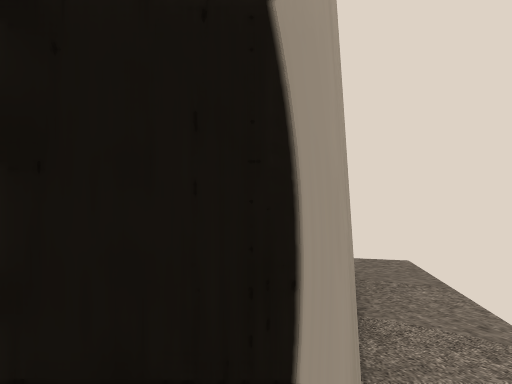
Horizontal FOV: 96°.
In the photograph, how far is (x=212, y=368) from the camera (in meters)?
0.141

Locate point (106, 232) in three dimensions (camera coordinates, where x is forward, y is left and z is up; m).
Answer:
(0.085, 0.055, -0.015)

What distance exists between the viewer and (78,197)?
0.253 ft

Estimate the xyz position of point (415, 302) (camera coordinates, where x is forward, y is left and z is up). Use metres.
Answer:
(2.150, -1.486, -1.030)

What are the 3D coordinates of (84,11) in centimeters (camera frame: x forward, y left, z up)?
(8.3, 6.2, 6.5)

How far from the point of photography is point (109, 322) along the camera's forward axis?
0.084 metres

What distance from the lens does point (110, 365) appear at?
8.4cm

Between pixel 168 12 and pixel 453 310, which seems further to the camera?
pixel 453 310

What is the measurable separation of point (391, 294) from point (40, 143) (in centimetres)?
296.4

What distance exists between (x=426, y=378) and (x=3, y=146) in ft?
5.305

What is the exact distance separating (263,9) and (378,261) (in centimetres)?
515.8

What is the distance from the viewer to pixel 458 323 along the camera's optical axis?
169.0 centimetres

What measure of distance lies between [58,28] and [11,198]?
0.056 m

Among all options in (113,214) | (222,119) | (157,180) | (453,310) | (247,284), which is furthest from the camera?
(453,310)

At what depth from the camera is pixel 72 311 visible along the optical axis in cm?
7.4

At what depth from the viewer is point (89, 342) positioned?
3.06 inches

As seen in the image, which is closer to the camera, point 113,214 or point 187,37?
point 113,214

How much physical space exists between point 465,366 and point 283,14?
5.968 ft

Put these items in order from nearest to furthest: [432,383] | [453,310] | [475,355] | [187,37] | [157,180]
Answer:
[157,180] → [187,37] → [432,383] → [475,355] → [453,310]

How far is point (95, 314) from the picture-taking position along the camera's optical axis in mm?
80

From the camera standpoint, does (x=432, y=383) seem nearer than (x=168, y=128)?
No

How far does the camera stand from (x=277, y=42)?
1.104 ft

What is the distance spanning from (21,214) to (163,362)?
0.087m
